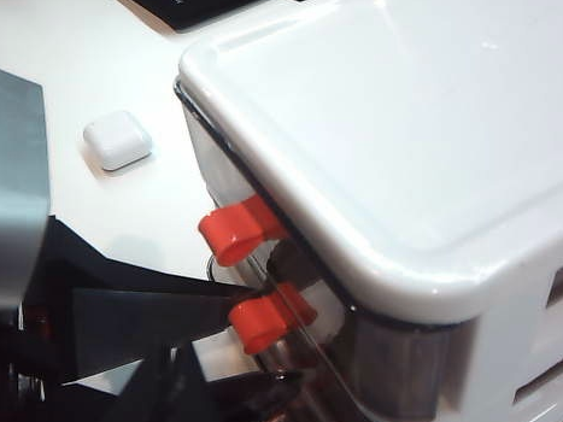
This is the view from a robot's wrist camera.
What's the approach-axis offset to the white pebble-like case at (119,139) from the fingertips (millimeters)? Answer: I'd say 289 millimeters.
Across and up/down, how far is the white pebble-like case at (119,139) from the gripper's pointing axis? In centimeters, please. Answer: Move the gripper 7.7 centimeters to the left and 12.6 centimeters down.
